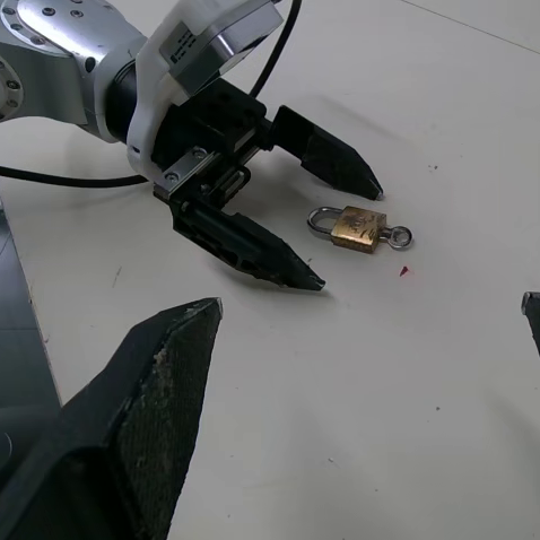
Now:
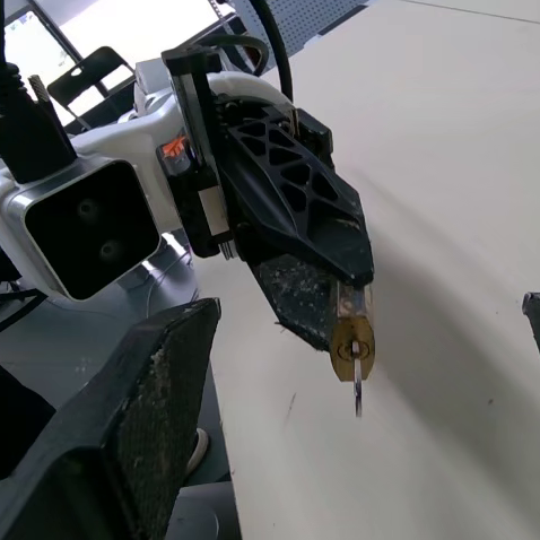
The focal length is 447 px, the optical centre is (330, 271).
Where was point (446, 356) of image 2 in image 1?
[272, 220]
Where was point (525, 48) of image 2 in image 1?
out of view
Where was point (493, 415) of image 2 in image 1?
[309, 257]
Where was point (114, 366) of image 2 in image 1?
on the gripper
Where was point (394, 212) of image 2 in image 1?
hidden
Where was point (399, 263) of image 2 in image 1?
hidden
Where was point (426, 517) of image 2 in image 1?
[253, 334]
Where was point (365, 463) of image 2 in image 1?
hidden
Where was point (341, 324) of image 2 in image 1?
moved
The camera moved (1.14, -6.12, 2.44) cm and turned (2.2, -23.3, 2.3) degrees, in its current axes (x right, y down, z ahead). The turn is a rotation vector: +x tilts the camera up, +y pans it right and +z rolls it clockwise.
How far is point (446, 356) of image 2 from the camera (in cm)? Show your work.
Match in image 1: (272, 220)
Lens distortion: small
With the camera's turn undone = (272, 220) rotated by (-2.2, 23.3, -2.3) degrees = (455, 235)
Shift in y = 235 - 356 = -121 px
Pixels from centre = 235 - 271 = -36 px
Depth = (focal length · move down - pixels from centre · move ahead) / shift = (447 · (-6.12) - (-36) · 2.44) / (-121) = (-2735.64 - (-87.84)) / (-121) = -2647.8 / (-121) = 21.9 cm
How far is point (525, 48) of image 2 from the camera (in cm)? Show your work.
Match in image 1: out of view, so can't triangulate
Estimated depth ≈ 36.4 cm
